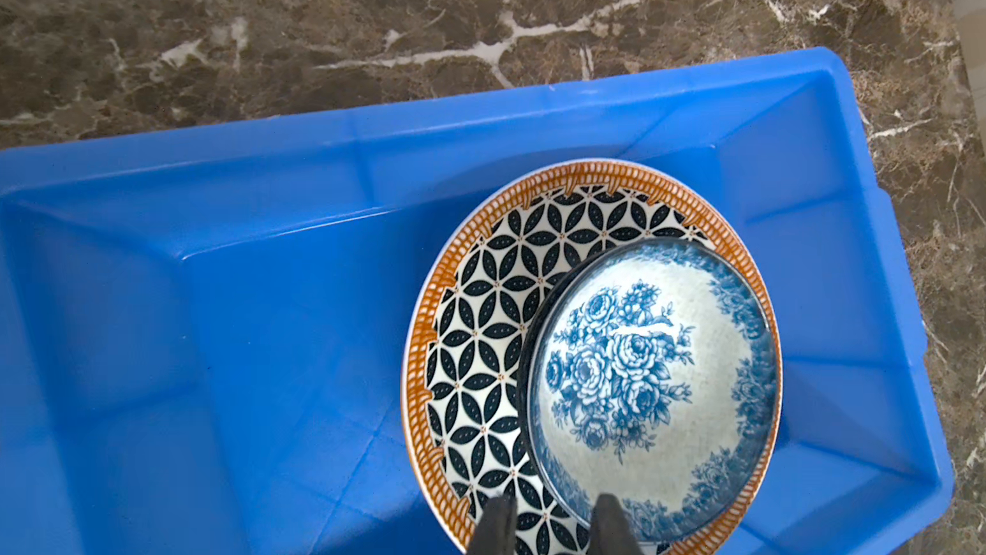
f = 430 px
If someone blew on the bright blue plastic bin at (176,326) from the side facing away from the middle of the photo, which way would it drift in the image, right or left?
right

For a grab at the centre of this view, which way would the grab be too far relative to the blue-floral ceramic bowl at (647,379), right or left?
left

Want the bright blue plastic bin at (176,326) closer to the image centre? Push it from which side, left or right?
left

